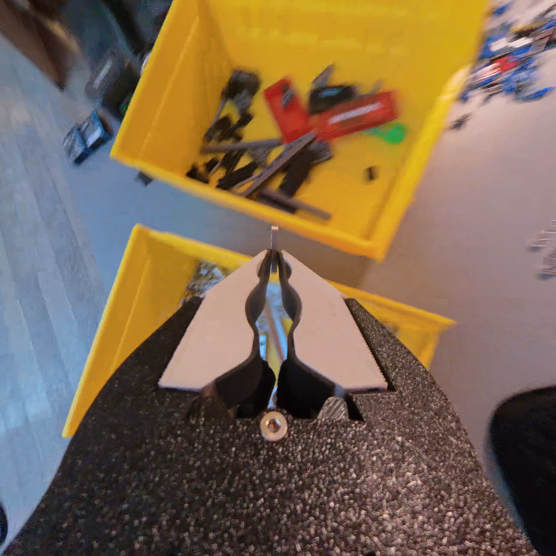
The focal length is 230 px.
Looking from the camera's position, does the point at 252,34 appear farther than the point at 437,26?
Yes

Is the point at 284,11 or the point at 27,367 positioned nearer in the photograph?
the point at 284,11

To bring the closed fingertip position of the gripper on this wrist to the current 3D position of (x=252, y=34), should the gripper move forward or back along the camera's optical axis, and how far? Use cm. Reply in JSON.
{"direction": "forward", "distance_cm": 12.2}

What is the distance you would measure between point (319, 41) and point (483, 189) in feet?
0.77

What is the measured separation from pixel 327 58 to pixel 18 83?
8.016ft

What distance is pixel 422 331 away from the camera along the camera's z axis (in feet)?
0.69

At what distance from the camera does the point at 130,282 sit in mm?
237

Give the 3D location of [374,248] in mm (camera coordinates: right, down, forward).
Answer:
(73, -23, 176)

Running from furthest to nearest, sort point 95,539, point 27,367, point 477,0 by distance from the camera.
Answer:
point 27,367 > point 477,0 > point 95,539

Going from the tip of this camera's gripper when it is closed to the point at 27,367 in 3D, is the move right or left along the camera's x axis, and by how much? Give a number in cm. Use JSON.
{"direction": "left", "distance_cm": 136.4}

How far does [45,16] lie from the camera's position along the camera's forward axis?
5.055ft

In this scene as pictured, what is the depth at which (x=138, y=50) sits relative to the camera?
51.21 inches

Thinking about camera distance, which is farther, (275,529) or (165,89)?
(165,89)

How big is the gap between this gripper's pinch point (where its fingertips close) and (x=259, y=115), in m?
0.26

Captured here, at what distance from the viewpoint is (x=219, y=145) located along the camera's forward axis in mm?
318

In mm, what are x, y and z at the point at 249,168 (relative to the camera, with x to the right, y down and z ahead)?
(-37, -142, 303)

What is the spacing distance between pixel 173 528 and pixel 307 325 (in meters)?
0.06

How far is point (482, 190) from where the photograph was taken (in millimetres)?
244

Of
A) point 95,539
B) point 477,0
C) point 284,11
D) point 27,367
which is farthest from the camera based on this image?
point 27,367

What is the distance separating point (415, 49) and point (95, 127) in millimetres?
458

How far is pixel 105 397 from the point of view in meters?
0.06

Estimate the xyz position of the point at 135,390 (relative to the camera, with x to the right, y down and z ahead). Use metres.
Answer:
(-0.038, 0.030, 0.063)

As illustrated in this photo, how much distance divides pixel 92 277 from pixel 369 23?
1483 mm

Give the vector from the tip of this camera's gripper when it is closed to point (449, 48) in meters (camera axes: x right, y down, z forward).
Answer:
(0.155, -0.192, 0.058)

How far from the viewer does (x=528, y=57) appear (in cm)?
24.0

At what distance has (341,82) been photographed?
28.1 centimetres

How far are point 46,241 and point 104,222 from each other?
1435 mm
